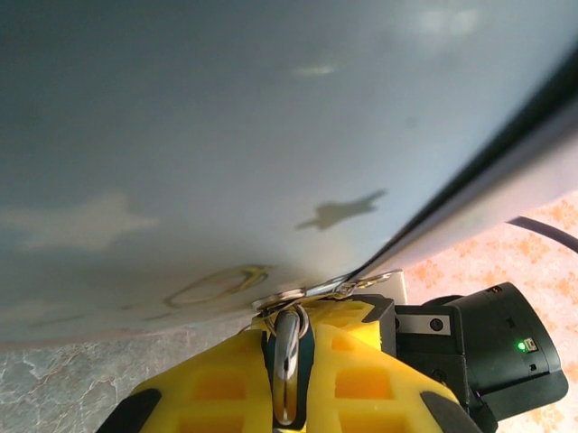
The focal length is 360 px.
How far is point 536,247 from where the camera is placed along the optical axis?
2.215 ft

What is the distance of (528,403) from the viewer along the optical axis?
0.203m

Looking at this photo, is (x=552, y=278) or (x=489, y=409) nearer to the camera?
(x=489, y=409)

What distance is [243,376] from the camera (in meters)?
0.068

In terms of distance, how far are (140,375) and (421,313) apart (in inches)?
6.13

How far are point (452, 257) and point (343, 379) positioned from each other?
2.340ft

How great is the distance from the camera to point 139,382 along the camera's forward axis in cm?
6.5

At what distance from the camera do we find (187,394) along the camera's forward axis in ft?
0.210

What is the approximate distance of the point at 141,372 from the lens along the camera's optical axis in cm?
19.8

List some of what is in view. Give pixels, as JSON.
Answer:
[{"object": "thin metal ring", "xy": [278, 296]}, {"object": "padlock", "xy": [307, 356]}, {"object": "pale blue cartoon-printed tin box", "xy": [227, 135]}]

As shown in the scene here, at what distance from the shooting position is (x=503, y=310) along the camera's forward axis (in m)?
0.213

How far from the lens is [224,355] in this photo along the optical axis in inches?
2.99

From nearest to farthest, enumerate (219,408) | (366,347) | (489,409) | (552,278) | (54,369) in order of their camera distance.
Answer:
(219,408) → (366,347) → (54,369) → (489,409) → (552,278)

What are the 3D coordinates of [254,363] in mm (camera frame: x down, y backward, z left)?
(30, -73, 6)

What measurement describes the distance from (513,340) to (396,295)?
0.261 ft

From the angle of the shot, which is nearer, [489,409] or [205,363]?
[205,363]

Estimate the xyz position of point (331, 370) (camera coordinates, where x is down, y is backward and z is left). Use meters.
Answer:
(0.030, -0.070, -0.009)

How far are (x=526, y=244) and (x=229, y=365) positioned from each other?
2.543ft
